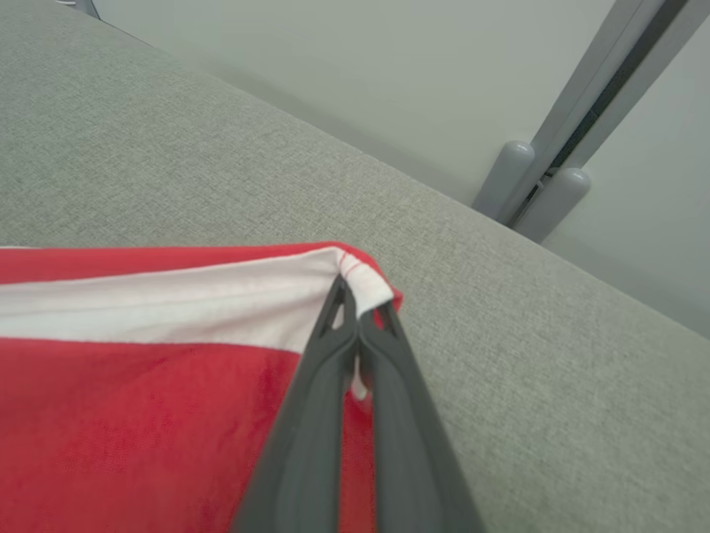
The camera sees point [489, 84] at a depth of 39.9 centimetres.
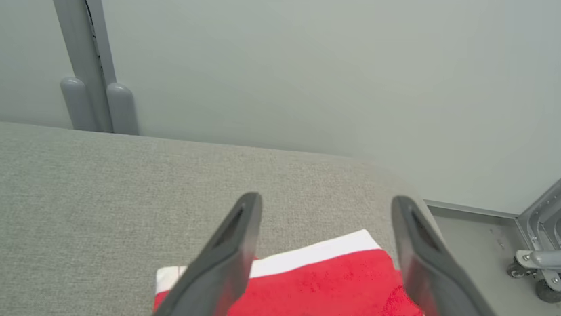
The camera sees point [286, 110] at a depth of 63.8 centimetres.
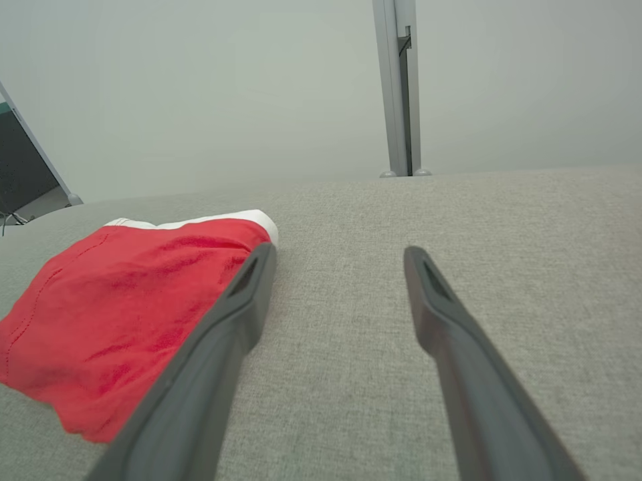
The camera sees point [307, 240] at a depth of 29.5 centimetres.
